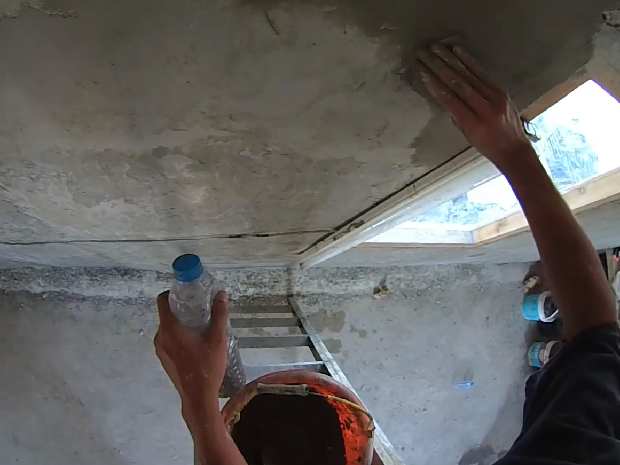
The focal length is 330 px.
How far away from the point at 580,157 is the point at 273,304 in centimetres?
313.4

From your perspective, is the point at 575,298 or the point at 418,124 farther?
the point at 418,124

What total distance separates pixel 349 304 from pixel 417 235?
1.06 m

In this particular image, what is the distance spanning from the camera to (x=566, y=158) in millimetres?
2235

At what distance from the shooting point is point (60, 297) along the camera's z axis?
5.712ft

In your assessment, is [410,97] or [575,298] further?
[410,97]

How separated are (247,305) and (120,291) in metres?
0.88

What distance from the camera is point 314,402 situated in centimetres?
70.3

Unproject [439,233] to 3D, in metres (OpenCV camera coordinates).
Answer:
(0.593, 0.001, 1.429)

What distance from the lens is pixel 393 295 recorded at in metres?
2.37

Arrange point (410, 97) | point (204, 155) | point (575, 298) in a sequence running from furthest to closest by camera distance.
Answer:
1. point (204, 155)
2. point (410, 97)
3. point (575, 298)

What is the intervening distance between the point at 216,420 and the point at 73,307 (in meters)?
2.13

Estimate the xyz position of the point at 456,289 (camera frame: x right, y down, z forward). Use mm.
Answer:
(1219, 462, 2520)

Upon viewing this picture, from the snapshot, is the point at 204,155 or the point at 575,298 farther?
the point at 204,155

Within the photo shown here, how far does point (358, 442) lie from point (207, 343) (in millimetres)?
380

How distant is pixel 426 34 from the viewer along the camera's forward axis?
274 mm

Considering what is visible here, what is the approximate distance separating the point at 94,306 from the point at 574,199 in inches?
104.00

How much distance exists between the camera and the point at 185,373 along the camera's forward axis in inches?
11.79

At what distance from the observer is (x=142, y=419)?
170.0 cm

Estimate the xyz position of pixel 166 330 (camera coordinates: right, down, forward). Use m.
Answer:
(-0.155, 0.103, 0.320)

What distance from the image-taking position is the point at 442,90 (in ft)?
0.95

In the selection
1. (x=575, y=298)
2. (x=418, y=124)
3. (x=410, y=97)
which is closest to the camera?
(x=575, y=298)

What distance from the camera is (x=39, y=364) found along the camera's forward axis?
1.54 meters
